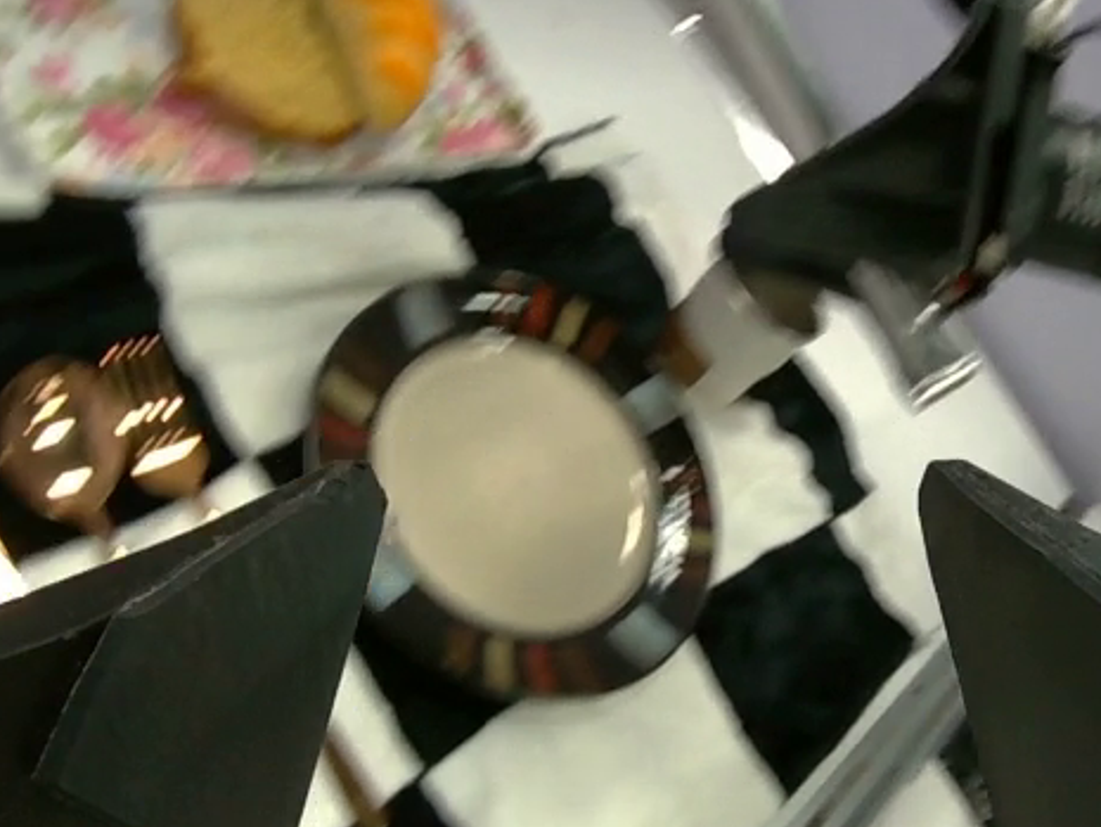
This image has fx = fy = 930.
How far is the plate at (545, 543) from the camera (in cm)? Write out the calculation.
True span ≈ 21.4 cm
Edges: (433, 280), (601, 690)
Span in pixels = √((601 - 433)² + (690 - 280)²) = 443 px
Distance from the camera = focal length · true span / span in pixels = 930 · 21.4 / 443 = 44.9 cm
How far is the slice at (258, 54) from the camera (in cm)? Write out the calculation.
True span ≈ 7.8 cm
Edges: (183, 54), (339, 54)
Span in pixels = 339 - 183 = 156 px
Distance from the camera = focal length · true span / span in pixels = 930 · 7.8 / 156 = 46.5 cm
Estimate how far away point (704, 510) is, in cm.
50.3
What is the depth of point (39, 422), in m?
0.326
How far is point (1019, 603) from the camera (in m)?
0.106
